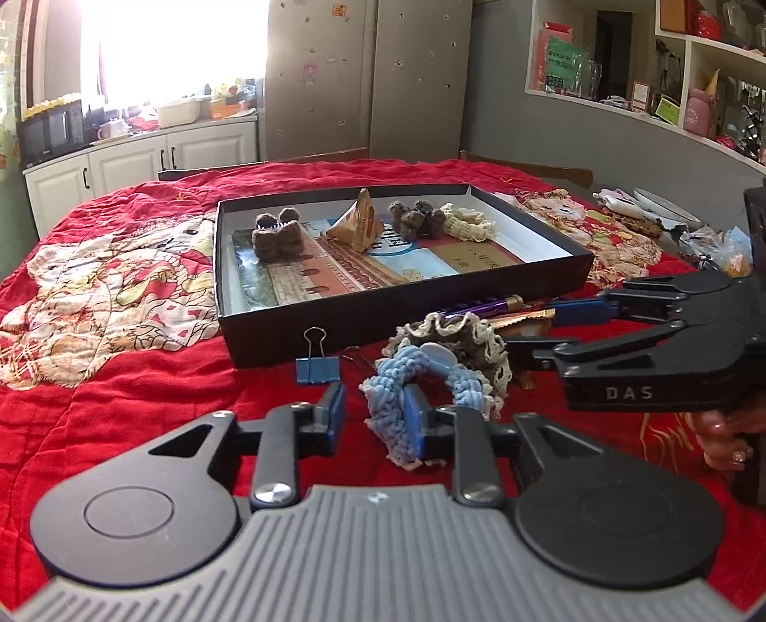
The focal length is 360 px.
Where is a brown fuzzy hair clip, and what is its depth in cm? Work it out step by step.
Position in the image: (277, 238)
Edge pixels: (251, 240), (301, 232)
Apparent size = √((301 - 251)² + (240 - 232)²) = 51 px
True size ≈ 4.3 cm
Depth = focal length × true size / apparent size = 360 × 4.3 / 51 = 30.4 cm
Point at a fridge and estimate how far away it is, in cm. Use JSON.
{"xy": [373, 74], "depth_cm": 125.8}
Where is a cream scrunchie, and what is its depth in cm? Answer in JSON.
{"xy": [469, 225], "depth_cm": 36.5}
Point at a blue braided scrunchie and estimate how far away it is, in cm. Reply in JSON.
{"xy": [381, 389], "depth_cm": 15.5}
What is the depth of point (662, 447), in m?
0.149
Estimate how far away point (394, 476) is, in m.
0.155
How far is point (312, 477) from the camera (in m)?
0.151
